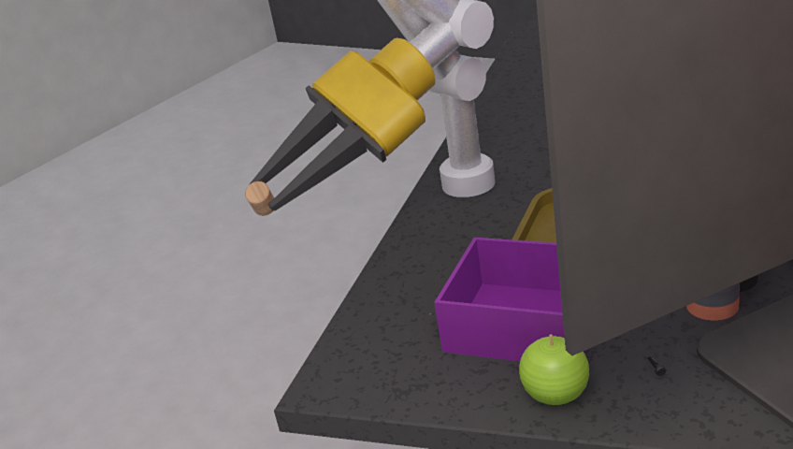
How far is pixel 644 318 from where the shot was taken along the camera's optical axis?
2.224 ft

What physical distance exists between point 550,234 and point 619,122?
1.541 feet

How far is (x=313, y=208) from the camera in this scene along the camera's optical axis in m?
3.263

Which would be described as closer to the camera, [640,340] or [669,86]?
[669,86]

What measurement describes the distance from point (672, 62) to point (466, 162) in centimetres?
57.2

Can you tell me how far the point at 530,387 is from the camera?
2.607 ft

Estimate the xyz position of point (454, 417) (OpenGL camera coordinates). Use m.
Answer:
(0.051, -0.170, -0.818)

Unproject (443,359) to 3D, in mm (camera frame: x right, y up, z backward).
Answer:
(45, -130, -893)

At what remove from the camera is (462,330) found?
0.880m

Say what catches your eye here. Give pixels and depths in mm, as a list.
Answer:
- bin [501, 285]: 982 mm

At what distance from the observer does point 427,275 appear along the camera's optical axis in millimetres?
1029

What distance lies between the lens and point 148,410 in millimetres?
2404

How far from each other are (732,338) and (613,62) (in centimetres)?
37.2

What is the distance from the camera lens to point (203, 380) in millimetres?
2480

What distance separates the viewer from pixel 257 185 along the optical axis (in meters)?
0.975

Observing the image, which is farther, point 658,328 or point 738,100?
point 658,328

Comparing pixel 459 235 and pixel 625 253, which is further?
pixel 459 235

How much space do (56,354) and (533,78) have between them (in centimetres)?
181.3
